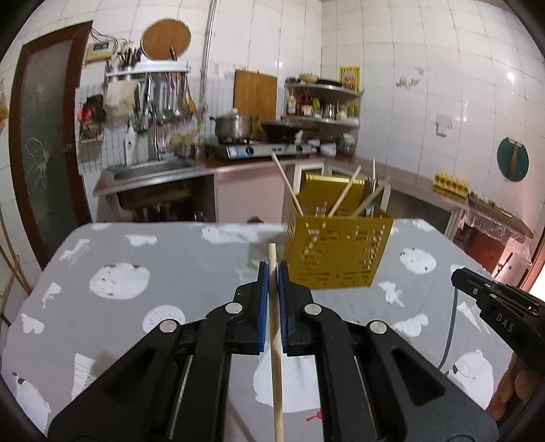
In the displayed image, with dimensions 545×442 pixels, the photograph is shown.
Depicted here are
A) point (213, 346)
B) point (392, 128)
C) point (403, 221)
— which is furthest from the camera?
point (392, 128)

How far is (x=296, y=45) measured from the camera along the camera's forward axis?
161.9cm

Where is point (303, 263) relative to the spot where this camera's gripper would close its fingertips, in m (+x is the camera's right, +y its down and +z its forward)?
(0.046, 0.034, 0.171)

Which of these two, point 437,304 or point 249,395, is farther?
point 437,304

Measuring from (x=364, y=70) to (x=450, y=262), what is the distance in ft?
6.588

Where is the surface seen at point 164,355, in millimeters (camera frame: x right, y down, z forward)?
(-31, 40, 45)

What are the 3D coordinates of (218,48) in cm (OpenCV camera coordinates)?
(-42.4, -131.2, 121.5)

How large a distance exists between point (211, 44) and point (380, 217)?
1702 millimetres

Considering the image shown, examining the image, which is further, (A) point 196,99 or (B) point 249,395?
(A) point 196,99

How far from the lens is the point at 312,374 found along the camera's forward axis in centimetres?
18.7

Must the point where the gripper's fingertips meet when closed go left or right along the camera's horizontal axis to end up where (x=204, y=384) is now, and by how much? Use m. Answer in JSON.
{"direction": "left", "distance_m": 0.016}

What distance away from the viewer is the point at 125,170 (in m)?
0.987

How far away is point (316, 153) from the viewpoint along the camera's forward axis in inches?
68.82

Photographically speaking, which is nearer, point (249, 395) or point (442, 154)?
point (249, 395)

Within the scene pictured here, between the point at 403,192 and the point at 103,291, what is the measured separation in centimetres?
146.6

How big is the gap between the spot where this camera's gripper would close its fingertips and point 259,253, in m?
0.271

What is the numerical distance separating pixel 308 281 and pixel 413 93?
192.6cm

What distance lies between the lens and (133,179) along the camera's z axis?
2.652 feet

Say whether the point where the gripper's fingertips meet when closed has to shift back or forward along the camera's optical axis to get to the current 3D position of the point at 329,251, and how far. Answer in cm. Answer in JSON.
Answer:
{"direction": "forward", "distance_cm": 16.3}

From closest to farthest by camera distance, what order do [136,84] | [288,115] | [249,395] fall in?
[249,395] → [136,84] → [288,115]

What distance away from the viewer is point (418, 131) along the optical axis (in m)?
1.387

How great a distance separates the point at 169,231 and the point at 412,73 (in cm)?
210.2

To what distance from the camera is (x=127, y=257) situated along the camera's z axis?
333mm

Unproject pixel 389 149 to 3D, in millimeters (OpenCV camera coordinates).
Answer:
(1074, -619, 1658)

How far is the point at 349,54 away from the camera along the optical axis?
63.15 inches

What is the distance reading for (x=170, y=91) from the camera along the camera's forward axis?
113.0 centimetres

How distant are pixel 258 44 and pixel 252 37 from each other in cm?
9.1
